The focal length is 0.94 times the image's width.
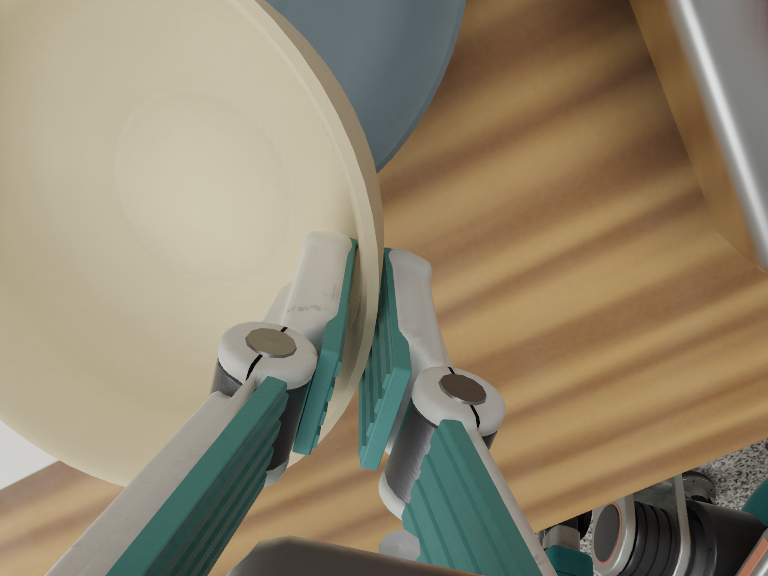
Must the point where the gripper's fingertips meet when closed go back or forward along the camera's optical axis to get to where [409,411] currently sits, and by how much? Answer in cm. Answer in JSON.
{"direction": "back", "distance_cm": 4.4}

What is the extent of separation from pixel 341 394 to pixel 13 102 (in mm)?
126

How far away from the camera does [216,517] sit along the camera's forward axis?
98mm

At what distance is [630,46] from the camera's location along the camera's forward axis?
26.6 centimetres

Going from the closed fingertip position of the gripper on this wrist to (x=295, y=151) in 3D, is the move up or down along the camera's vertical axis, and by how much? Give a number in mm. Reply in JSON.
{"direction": "up", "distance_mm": 42}

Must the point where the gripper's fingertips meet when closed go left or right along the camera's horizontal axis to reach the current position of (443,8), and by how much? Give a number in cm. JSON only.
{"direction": "right", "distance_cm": 2.4}

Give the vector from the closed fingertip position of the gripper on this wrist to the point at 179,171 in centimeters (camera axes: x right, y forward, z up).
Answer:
(-5.3, 3.7, 4.0)

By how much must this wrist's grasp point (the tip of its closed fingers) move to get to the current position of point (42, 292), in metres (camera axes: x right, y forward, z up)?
(-0.097, 0.047, 0.004)

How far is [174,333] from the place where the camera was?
0.223 metres

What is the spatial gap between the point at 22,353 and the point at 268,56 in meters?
0.113

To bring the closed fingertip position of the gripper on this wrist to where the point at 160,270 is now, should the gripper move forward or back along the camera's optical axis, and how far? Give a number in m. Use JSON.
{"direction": "forward", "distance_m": 0.051}

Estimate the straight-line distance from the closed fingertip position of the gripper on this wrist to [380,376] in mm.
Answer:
34

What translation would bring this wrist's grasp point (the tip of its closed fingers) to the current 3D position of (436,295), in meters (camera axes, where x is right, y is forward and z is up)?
(0.029, 0.136, 0.003)

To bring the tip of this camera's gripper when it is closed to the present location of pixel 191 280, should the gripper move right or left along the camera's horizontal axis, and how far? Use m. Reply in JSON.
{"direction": "left", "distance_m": 0.053}

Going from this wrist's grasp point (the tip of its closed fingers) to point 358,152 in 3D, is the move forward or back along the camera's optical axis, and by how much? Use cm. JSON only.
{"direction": "back", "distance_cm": 2.8}

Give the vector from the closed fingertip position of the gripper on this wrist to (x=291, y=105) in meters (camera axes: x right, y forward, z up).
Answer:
(-0.017, 0.011, 0.052)

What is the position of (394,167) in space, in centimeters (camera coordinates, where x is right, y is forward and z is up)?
(0.4, 28.5, 4.7)

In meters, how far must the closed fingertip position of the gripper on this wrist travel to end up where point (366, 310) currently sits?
0.023

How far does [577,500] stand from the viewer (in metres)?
0.357

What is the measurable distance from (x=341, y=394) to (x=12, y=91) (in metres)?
0.127
